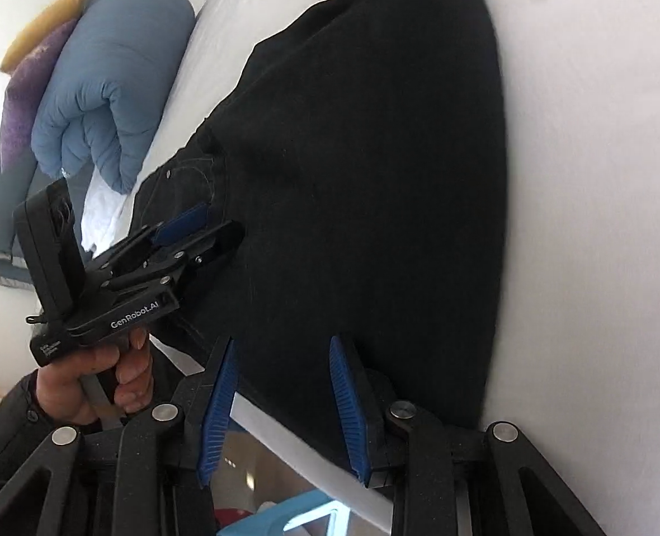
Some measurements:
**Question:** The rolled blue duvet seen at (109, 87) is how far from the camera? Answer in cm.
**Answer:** ~65.3 cm

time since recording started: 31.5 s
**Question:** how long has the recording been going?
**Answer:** 31.5 seconds

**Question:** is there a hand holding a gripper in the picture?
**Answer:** yes, a hand on the left is holding a black gripper.

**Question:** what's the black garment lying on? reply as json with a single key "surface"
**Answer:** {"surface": "white sheet, probably a bed"}

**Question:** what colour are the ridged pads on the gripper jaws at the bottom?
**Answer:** the ridged pads are blue.

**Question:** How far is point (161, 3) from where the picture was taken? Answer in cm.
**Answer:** ~80.2 cm

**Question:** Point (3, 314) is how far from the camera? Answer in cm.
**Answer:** ~116.1 cm

